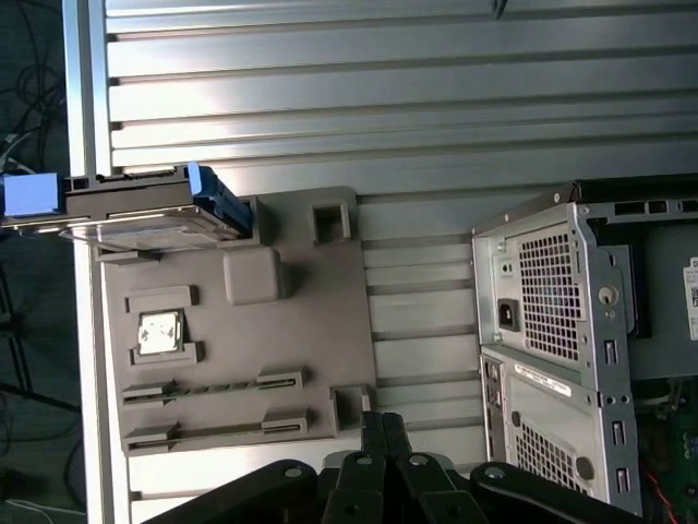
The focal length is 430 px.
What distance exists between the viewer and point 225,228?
0.284 metres

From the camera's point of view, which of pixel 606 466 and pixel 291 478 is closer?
pixel 291 478

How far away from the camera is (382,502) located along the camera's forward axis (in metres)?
0.088

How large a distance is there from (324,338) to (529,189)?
8.73 inches

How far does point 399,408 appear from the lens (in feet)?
1.209

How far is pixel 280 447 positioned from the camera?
1.196ft

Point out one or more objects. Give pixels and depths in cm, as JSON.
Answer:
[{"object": "disk", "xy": [143, 204], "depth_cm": 21.7}, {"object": "small chip", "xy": [160, 331], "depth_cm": 35.1}, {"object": "grey fixture plate", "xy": [295, 316], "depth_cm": 36.4}]

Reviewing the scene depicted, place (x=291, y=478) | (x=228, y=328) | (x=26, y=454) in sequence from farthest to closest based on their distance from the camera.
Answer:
(x=26, y=454)
(x=228, y=328)
(x=291, y=478)

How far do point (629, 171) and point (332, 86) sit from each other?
0.906 ft

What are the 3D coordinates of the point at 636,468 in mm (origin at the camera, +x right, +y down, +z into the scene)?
(135, 94, 200)

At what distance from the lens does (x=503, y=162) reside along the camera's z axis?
380 millimetres

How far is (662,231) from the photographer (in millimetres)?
220

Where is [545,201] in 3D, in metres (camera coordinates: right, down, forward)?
(0.109, -0.037, 0.237)

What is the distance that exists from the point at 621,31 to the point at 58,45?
54.50 inches

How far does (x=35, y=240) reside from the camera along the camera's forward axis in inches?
46.13

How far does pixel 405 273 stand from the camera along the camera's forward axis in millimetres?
374

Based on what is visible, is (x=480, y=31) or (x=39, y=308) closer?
(x=480, y=31)

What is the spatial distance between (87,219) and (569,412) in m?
0.270
